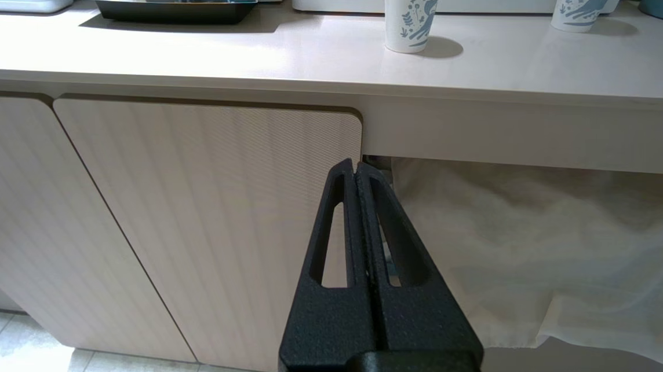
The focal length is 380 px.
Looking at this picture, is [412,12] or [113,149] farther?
[113,149]

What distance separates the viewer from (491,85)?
42.2 centimetres

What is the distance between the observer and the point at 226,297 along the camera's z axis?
766 mm

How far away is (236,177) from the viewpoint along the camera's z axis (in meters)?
0.536

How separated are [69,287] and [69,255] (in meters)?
0.142

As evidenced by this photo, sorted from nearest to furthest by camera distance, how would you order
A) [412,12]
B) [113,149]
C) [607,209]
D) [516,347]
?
1. [412,12]
2. [113,149]
3. [607,209]
4. [516,347]

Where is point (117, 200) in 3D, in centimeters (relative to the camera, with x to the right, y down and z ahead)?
(-34.7, 2.3, 59.9)

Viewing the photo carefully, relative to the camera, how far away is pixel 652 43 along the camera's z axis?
1.675 ft

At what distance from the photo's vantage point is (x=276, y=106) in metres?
0.457

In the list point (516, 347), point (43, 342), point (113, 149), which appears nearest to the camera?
point (113, 149)

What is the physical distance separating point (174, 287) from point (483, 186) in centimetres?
65.4

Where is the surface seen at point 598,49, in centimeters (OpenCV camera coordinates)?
(34.7, -17.8, 49.7)

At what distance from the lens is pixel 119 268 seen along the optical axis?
740mm

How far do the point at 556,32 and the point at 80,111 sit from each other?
66.5 centimetres

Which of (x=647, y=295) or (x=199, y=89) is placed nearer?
(x=199, y=89)

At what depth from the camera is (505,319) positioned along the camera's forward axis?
74.7 centimetres

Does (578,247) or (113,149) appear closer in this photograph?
(113,149)

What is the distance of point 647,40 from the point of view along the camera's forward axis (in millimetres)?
521

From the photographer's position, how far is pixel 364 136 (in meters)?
0.481

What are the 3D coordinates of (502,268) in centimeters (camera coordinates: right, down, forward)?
(33.4, 16.1, 74.2)

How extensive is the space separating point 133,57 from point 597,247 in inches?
32.52

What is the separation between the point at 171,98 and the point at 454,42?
379 mm
